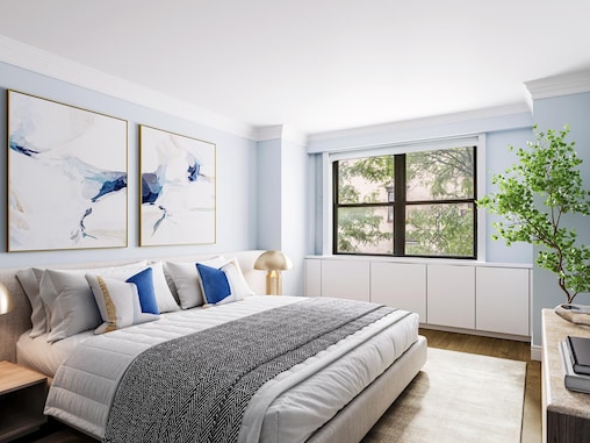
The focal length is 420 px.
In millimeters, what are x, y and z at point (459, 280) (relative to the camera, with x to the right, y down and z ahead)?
(1884, 684, 4886)

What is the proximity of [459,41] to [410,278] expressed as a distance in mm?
2930

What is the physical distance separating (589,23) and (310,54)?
1.82 metres

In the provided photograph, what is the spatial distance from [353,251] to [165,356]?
13.3ft

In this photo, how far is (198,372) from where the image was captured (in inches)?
77.0

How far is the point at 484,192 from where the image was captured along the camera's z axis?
4936 millimetres

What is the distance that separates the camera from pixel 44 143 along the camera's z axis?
3001mm

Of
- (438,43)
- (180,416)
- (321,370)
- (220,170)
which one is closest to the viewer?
(180,416)

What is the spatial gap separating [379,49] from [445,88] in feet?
3.98

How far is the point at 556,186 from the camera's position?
3.41 meters

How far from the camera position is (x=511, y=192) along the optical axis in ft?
11.6

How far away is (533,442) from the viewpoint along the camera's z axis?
8.10ft

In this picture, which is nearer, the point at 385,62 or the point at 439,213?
the point at 385,62

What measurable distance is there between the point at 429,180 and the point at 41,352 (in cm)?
457

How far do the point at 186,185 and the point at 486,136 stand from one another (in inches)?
135

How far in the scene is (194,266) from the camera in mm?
3782

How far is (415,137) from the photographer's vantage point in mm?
5196

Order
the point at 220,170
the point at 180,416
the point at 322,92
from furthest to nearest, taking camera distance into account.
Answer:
the point at 220,170 > the point at 322,92 > the point at 180,416

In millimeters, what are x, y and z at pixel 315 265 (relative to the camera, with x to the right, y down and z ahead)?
(276, 615, 5789)

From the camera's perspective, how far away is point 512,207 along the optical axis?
3530 mm

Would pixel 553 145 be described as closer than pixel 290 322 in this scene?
No

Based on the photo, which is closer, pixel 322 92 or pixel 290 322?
pixel 290 322

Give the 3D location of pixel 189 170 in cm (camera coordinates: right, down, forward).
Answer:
(-111, -54, 434)
